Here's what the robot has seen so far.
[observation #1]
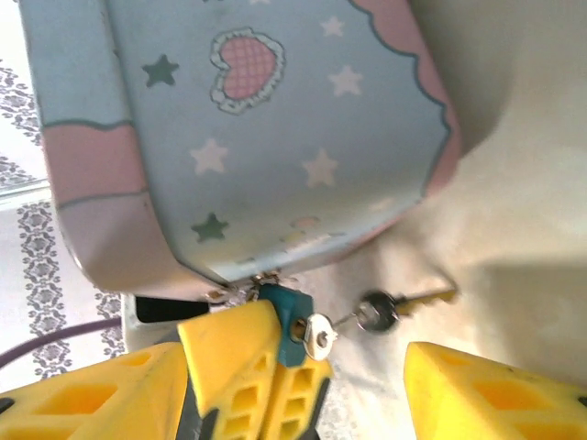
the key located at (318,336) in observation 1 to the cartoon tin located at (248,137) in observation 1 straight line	7.6 centimetres.
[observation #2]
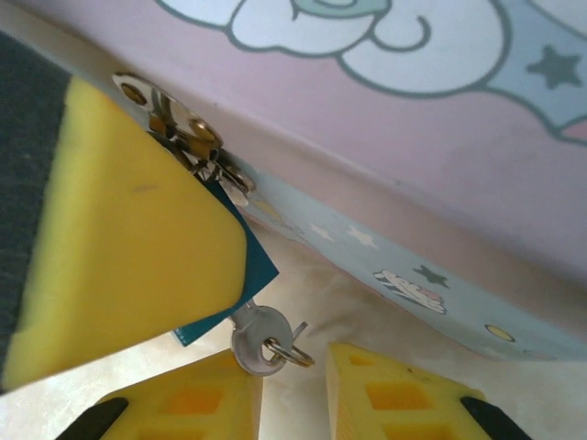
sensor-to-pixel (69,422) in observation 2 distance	12.7 centimetres.
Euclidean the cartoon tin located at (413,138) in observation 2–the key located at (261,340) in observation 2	5.3 centimetres.
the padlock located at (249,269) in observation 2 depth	7.3 centimetres.
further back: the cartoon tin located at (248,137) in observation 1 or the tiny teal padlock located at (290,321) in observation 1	The tiny teal padlock.
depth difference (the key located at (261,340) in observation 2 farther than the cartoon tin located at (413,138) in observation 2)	3.3 centimetres.
